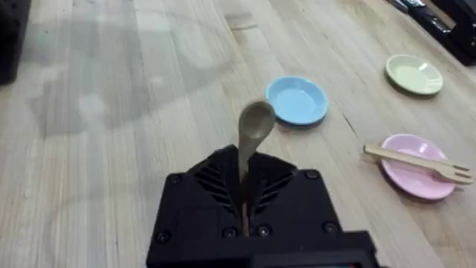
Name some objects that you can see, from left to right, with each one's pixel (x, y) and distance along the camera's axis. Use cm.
1. blue plate: [295, 100], 34.3 cm
2. yellow plate: [413, 74], 39.2 cm
3. pink plate: [422, 183], 28.6 cm
4. wooden fork: [450, 171], 28.4 cm

